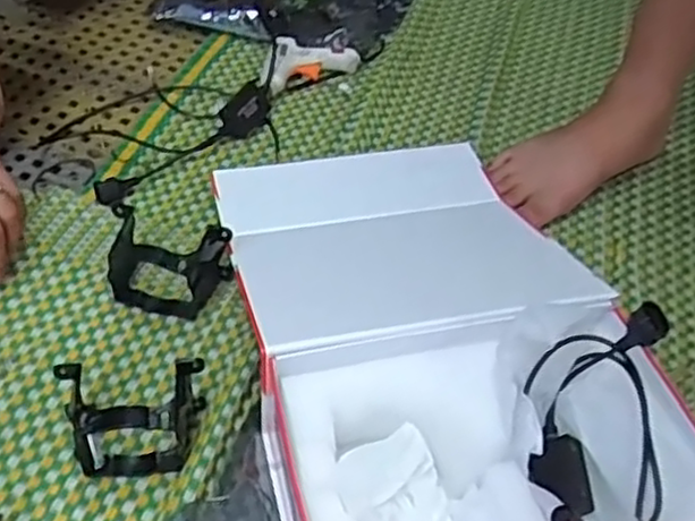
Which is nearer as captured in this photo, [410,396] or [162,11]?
[410,396]

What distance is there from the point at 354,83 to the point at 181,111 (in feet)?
0.688

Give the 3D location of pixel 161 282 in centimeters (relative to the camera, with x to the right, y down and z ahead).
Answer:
(-17.3, 2.1, 73.3)

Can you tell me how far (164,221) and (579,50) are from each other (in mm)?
606

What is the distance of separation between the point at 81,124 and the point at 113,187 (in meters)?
0.137

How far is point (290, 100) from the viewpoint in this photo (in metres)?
0.939

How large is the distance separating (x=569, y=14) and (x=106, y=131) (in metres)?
0.662

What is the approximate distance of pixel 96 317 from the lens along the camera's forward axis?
69.8cm

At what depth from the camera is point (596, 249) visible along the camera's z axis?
0.826 meters

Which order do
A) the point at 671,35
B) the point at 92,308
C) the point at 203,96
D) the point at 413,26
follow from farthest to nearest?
1. the point at 413,26
2. the point at 203,96
3. the point at 671,35
4. the point at 92,308

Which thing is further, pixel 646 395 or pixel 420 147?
pixel 420 147

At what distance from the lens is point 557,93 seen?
3.262 ft

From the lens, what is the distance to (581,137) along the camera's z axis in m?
0.861

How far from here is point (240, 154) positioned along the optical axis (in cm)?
87.2

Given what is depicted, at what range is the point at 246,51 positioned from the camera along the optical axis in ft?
3.271

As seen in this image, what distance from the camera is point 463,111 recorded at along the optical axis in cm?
95.0

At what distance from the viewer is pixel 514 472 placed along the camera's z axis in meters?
0.554

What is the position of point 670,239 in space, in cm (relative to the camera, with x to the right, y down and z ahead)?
(33.0, -2.1, 83.6)

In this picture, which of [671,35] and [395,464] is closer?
[395,464]

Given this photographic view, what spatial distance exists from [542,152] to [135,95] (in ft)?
1.525

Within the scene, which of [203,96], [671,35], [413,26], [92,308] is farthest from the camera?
[413,26]

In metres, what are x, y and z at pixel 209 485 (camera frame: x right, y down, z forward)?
(-0.104, 0.170, 0.596)

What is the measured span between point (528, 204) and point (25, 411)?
519 millimetres
